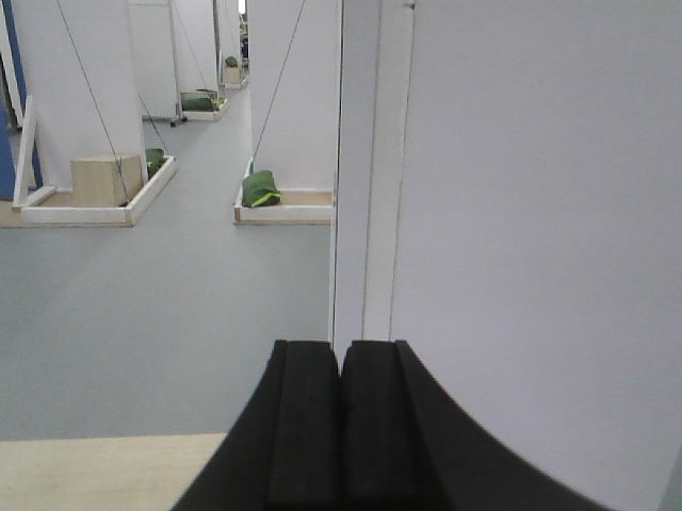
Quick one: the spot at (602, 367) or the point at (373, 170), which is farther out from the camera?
The spot at (602, 367) is farther.
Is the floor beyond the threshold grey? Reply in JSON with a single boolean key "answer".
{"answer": true}
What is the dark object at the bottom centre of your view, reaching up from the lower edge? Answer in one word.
Gripper
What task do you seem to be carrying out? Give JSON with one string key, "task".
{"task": "possibly moving through or approaching an opening between white panels, with nothing held in the gripper"}
